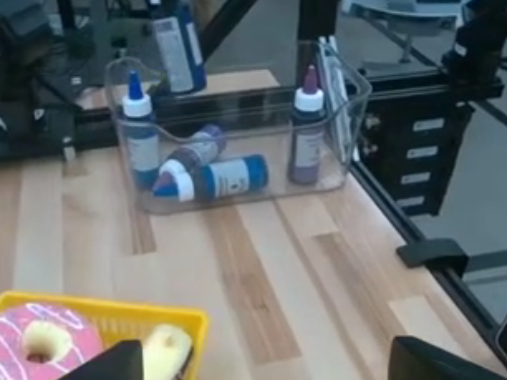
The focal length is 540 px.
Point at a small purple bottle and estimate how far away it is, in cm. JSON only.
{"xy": [307, 140], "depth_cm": 55.3}
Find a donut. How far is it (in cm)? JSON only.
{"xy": [38, 339], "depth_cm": 34.6}
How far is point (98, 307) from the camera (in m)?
0.375
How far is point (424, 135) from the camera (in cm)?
76.8
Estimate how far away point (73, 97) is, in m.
0.706
